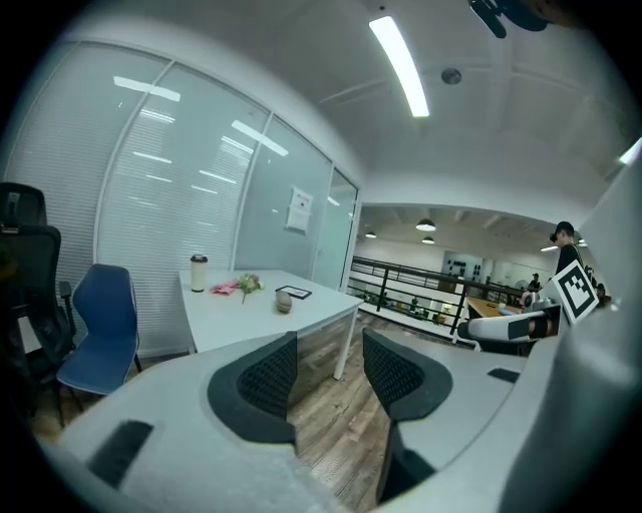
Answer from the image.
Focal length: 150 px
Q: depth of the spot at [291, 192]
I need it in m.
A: 1.597
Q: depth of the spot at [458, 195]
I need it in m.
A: 1.823
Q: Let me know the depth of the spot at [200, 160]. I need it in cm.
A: 84.8
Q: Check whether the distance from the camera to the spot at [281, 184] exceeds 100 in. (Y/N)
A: N.
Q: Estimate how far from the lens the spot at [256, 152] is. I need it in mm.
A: 1183
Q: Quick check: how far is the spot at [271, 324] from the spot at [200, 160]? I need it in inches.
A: 50.3
